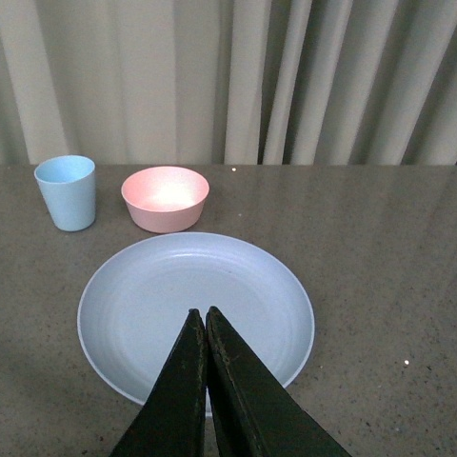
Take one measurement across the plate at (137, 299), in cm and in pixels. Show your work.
True size ~ 22.1 cm
Edges: (78, 329), (309, 299)
Size in pixels = sqrt((309 - 78)**2 + (329 - 299)**2) = 233 px
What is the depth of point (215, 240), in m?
0.451
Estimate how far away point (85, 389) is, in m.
0.327
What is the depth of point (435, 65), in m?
0.562
